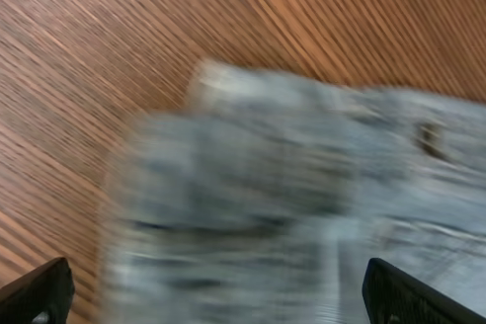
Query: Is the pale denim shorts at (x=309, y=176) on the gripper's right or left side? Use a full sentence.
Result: For alignment with the pale denim shorts, the direction of travel is right.
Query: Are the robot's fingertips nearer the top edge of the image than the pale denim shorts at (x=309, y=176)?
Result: No.
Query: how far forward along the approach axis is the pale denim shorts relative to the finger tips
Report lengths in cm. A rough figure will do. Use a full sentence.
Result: In the gripper's forward direction, the gap from the tips to the pale denim shorts measures 5 cm.
